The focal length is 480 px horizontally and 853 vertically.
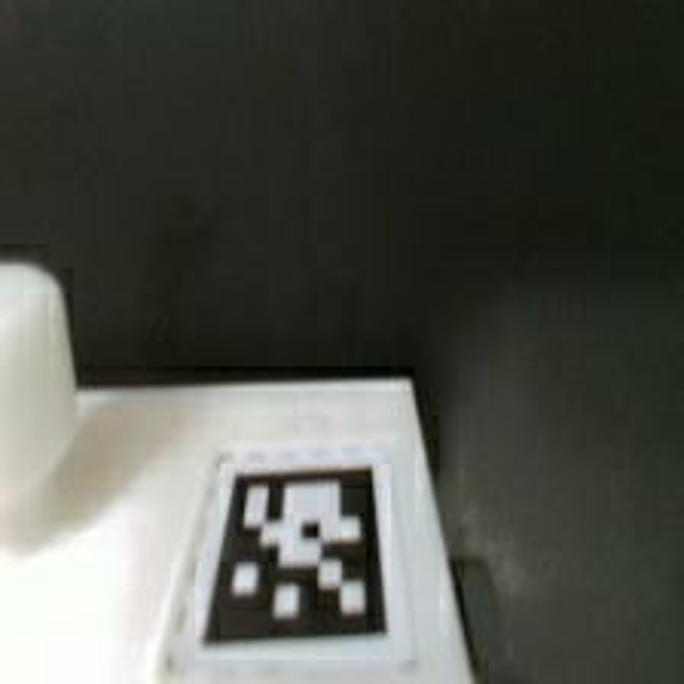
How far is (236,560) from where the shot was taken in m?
0.061

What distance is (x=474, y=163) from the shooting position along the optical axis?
85 mm

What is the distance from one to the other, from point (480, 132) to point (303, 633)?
0.057 m

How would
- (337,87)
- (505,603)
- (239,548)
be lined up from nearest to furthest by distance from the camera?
1. (239,548)
2. (337,87)
3. (505,603)

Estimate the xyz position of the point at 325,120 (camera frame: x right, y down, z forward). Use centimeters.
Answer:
(-0.4, -2.1, 8.4)

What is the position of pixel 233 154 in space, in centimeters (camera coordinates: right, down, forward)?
(-2.0, -1.8, 8.5)

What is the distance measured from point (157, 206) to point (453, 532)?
0.223 feet

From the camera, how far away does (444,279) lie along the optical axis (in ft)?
0.293

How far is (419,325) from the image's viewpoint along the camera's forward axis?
9.1cm

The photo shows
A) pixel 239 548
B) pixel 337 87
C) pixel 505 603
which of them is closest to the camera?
pixel 239 548

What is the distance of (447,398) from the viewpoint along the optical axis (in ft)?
0.309

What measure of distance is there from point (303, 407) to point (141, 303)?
0.034 metres

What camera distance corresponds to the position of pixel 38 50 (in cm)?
8.1

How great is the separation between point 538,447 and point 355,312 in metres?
0.040

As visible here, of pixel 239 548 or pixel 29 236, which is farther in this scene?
pixel 29 236

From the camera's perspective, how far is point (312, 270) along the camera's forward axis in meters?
0.089

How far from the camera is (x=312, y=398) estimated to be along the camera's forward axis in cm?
8.4

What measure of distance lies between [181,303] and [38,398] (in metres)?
0.028

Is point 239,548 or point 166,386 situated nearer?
point 239,548

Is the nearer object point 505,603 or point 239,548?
point 239,548

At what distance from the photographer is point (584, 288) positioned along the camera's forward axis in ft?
0.295

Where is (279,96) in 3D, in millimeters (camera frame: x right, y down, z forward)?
(-12, -23, 83)

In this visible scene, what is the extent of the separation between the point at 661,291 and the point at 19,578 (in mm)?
107
